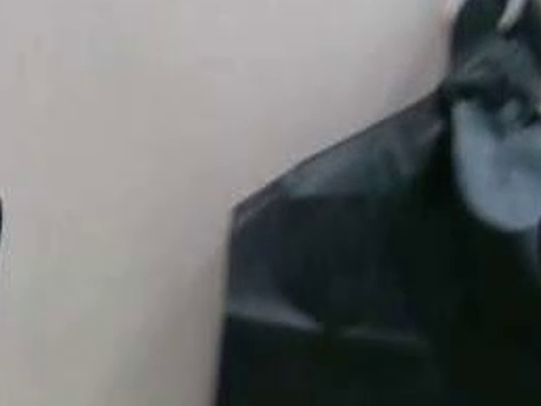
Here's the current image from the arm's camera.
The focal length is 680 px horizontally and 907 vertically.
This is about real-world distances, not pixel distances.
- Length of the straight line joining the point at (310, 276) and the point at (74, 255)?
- 143mm
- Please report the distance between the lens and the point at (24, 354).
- 403mm
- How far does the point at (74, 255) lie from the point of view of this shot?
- 406mm
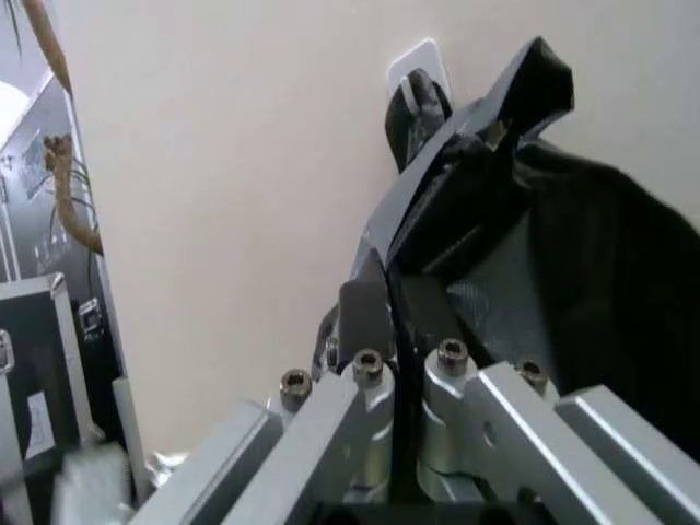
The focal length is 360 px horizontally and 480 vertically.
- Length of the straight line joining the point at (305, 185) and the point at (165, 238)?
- 275mm
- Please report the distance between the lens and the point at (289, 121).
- 405mm
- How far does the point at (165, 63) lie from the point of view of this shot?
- 507mm
